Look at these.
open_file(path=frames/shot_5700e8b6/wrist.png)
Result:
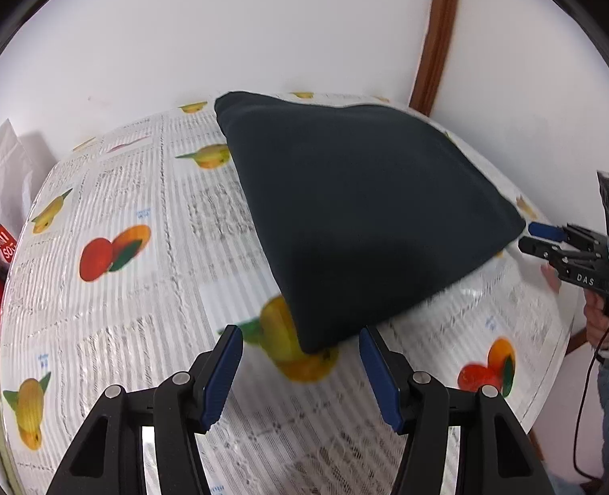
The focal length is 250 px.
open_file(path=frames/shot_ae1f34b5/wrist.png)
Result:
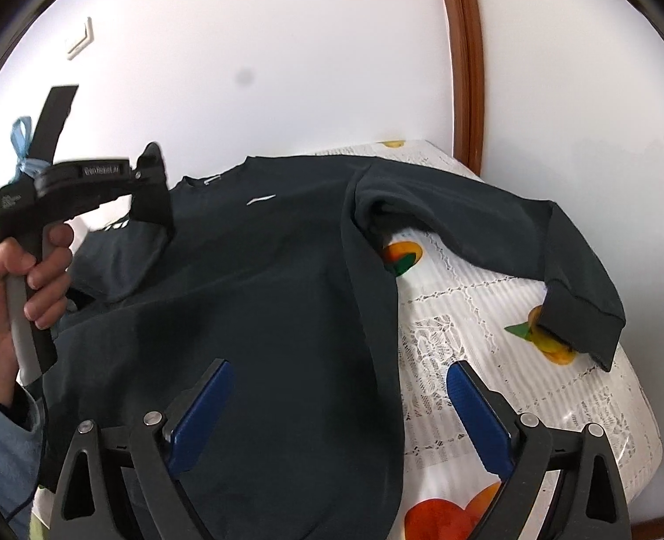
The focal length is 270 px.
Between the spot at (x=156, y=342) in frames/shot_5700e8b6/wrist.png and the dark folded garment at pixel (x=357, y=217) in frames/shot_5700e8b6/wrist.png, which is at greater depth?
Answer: dark folded garment at pixel (x=357, y=217) in frames/shot_5700e8b6/wrist.png
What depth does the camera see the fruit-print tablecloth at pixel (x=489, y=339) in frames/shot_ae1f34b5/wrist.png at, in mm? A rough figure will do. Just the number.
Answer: 176
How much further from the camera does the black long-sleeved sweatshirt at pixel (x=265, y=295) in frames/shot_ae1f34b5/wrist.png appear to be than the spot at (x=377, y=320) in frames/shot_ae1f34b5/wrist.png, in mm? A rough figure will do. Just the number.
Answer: 46
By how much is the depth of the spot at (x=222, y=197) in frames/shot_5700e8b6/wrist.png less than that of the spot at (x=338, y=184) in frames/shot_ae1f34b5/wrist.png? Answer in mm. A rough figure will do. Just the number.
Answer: 141
